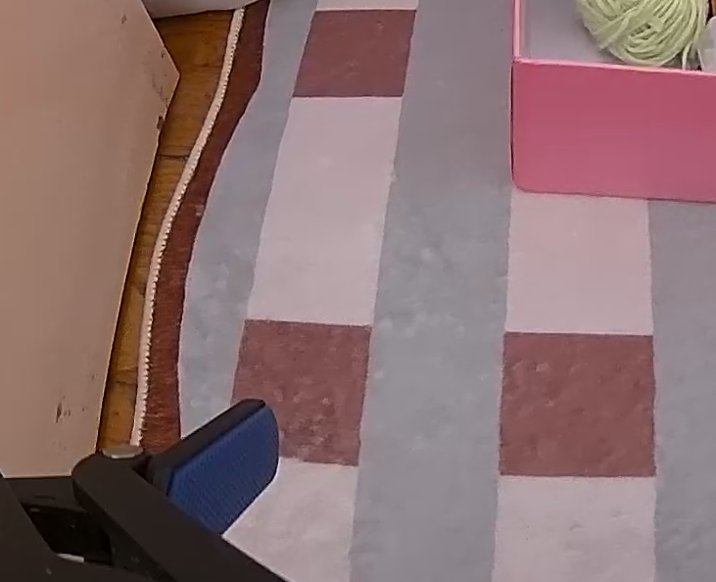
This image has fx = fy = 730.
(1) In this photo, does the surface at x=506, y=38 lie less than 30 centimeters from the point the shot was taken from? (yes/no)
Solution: no
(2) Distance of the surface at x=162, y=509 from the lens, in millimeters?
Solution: 85 millimeters
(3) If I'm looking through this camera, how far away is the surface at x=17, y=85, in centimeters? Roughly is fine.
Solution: 28 centimeters
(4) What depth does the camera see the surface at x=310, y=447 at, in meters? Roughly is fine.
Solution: 0.33 meters
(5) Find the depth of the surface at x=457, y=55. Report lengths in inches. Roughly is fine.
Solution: 16 inches
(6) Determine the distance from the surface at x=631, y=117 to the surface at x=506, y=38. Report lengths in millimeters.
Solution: 143 millimeters
